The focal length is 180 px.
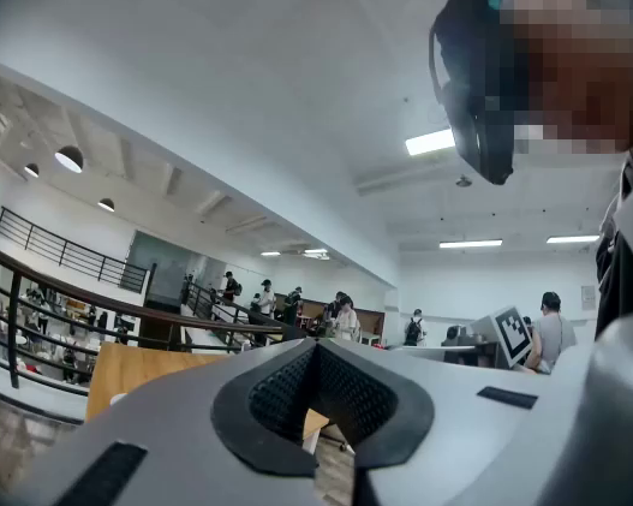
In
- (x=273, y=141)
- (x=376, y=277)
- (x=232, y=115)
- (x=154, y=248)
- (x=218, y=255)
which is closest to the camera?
(x=232, y=115)

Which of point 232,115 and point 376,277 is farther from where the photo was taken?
point 376,277

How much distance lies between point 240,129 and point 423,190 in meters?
2.636

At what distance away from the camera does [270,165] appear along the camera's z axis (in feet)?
5.117

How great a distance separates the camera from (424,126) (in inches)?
63.78

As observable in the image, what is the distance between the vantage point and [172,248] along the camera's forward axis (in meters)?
4.702

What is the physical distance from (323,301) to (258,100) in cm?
473.2

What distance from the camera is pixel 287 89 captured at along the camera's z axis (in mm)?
1655

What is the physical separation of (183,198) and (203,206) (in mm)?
671

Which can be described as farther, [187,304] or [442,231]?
[187,304]

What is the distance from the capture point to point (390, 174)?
2413mm

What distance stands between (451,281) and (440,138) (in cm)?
362.6

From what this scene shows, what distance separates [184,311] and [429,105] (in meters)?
6.490

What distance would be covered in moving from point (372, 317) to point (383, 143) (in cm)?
389.4

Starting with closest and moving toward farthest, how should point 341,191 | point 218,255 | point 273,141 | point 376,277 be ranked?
point 273,141
point 341,191
point 376,277
point 218,255

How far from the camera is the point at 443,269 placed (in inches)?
146.54

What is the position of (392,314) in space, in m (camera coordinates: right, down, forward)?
(1.802, 1.465, 4.031)

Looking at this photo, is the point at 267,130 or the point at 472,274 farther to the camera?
the point at 472,274

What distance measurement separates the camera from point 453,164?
1.922 metres

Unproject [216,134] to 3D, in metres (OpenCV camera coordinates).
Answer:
(-0.774, -0.926, 1.165)

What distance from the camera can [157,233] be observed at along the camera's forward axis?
4244 millimetres

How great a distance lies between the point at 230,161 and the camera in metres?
1.260

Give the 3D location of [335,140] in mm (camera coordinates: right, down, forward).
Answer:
(246, -1459, 2121)
